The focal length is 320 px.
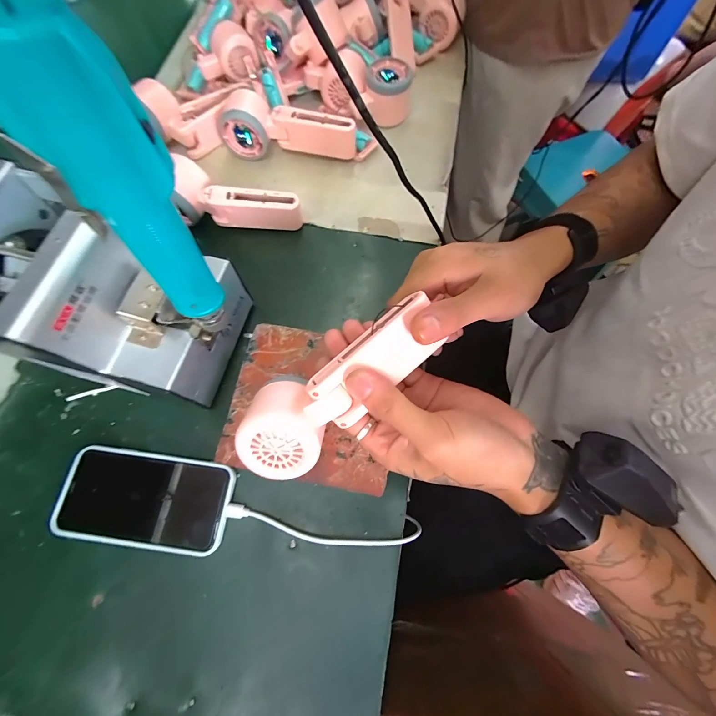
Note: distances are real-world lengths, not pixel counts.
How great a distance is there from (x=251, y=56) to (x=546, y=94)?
0.47 metres

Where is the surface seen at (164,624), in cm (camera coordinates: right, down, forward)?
(-15.7, 21.6, 26.0)

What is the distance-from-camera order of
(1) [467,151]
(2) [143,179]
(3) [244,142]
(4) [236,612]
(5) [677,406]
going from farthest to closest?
(1) [467,151] → (3) [244,142] → (4) [236,612] → (5) [677,406] → (2) [143,179]

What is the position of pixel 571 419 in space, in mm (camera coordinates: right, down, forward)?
(186, 53, 280)

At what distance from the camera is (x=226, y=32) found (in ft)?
1.36

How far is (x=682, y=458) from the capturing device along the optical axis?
20.0 centimetres

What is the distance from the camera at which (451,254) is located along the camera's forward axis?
224 mm

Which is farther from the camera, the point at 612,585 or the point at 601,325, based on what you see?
the point at 601,325

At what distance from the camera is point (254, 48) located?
0.43 meters

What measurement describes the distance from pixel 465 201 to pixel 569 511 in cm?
70.1

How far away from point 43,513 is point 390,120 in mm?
579

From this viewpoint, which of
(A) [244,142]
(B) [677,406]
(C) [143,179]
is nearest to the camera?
(C) [143,179]

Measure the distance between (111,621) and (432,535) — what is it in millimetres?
352

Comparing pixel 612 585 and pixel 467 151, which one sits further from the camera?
pixel 467 151

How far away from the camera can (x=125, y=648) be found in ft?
0.84

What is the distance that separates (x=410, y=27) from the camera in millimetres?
459

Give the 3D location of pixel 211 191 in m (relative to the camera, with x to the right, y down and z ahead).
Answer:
(-0.158, -0.180, 0.347)

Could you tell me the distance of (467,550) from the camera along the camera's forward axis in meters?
0.42

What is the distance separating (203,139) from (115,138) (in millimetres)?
352

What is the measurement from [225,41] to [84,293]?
0.41 m

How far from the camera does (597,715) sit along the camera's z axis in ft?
1.04

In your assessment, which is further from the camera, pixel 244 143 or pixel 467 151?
pixel 467 151

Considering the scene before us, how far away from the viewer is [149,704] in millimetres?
244
